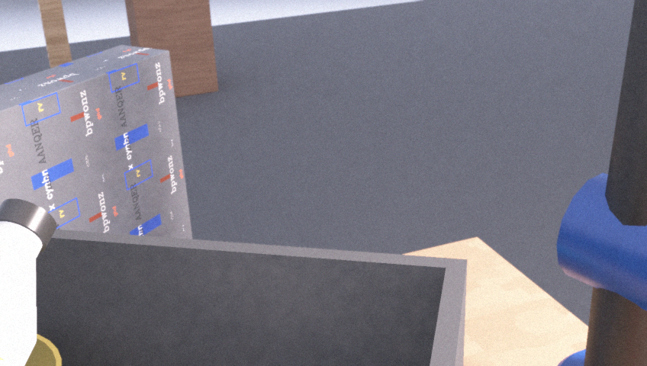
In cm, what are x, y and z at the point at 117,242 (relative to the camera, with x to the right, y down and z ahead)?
(-12.7, 3.6, 47.8)

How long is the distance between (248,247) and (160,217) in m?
0.241

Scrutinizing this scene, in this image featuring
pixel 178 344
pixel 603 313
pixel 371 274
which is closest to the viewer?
pixel 371 274

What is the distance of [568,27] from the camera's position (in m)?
4.497

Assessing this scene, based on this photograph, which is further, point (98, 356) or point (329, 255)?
point (98, 356)

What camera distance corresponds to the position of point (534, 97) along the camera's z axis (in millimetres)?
3365

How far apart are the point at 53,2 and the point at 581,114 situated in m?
2.233

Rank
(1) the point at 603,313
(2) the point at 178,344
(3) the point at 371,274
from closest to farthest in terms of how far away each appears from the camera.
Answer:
(3) the point at 371,274 → (2) the point at 178,344 → (1) the point at 603,313

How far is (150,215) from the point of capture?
673 mm

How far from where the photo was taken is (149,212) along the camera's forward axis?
0.671 m

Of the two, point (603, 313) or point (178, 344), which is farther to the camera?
point (603, 313)

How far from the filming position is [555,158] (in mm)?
2736

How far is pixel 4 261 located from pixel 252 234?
1.939 m

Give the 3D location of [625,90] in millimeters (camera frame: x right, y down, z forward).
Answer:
(203, -62, 523)

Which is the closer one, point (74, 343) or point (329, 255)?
point (329, 255)

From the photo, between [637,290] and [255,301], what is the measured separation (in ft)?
0.869

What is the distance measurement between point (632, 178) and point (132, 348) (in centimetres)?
35.3

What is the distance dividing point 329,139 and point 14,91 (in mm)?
2453

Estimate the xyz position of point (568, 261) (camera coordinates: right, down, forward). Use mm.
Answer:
(181, 59, 576)

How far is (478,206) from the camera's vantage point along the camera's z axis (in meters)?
2.412

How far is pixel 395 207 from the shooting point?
2.427 m

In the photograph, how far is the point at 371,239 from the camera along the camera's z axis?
224.1 cm

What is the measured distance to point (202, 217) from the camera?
2420 millimetres
